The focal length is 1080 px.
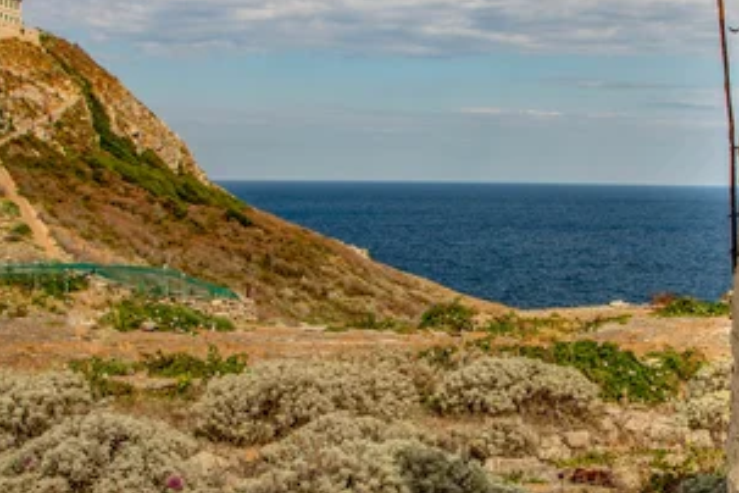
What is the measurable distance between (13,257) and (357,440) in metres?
25.2

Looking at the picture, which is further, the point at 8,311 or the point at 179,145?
the point at 179,145

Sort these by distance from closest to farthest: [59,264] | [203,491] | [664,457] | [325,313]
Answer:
[203,491] < [664,457] < [59,264] < [325,313]

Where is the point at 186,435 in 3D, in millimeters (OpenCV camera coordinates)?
(-1530, 1616, 9421)

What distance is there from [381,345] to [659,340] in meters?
3.82

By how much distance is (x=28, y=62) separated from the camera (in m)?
53.7

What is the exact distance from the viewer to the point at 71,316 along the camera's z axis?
18.0 meters

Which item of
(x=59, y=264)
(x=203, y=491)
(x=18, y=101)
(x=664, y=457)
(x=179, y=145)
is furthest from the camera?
(x=179, y=145)

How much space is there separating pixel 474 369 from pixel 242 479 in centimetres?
386

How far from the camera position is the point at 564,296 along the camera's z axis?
211ft

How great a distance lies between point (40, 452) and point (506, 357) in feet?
18.1

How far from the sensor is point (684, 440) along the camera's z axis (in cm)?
975

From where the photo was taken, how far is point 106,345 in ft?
46.9

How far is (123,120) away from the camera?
56.2 meters

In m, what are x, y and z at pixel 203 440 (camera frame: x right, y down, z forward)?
(-1.46, 1.74, 9.89)

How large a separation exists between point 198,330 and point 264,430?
679cm

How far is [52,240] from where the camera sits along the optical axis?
3497cm

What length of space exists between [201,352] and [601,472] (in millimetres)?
6787

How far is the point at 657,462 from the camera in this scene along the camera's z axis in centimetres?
869

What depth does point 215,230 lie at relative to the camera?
42.0 metres

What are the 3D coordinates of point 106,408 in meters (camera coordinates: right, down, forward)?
(-2.43, 1.53, 10.50)

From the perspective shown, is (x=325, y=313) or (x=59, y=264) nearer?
(x=59, y=264)

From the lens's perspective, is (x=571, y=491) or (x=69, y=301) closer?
(x=571, y=491)
